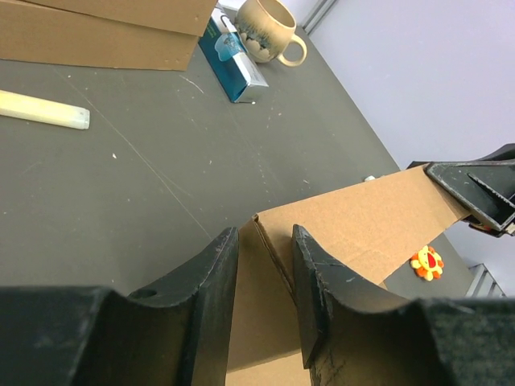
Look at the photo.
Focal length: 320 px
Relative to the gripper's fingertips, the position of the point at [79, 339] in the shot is lower.
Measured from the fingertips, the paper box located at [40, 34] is 12.5 inches away.
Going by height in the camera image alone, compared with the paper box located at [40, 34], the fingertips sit lower.
